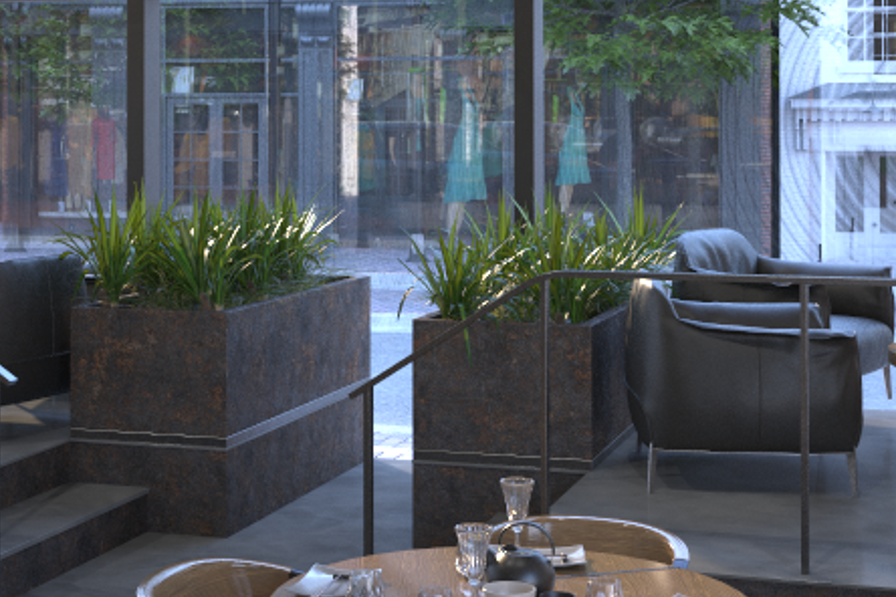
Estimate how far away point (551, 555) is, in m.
4.396
